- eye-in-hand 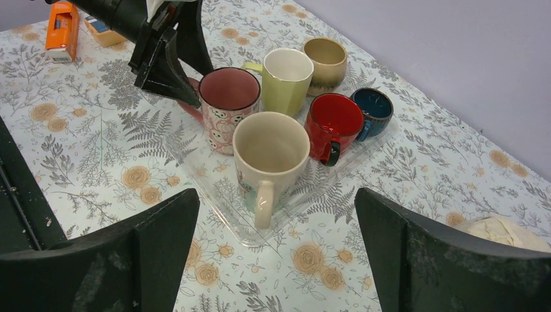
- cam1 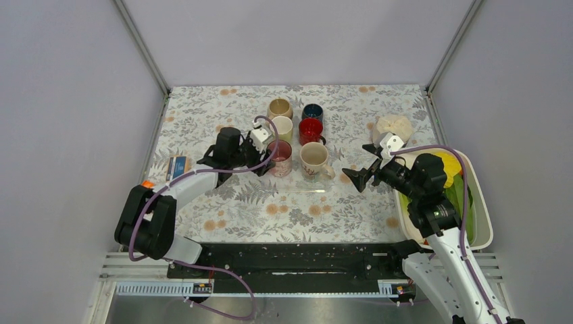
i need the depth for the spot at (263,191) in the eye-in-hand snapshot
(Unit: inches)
12.2 in
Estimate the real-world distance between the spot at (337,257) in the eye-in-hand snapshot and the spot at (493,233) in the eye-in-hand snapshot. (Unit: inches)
7.6 in
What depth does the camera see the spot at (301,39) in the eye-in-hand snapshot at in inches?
26.9 in
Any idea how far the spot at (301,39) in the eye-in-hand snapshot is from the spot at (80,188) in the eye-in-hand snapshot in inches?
21.9 in
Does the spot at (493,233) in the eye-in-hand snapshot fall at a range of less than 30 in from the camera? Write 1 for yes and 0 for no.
1
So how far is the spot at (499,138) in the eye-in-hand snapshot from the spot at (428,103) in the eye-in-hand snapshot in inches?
6.1 in
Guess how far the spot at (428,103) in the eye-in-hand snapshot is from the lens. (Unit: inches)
24.4 in
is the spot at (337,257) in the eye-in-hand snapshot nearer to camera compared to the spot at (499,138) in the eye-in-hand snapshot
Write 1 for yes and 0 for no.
1
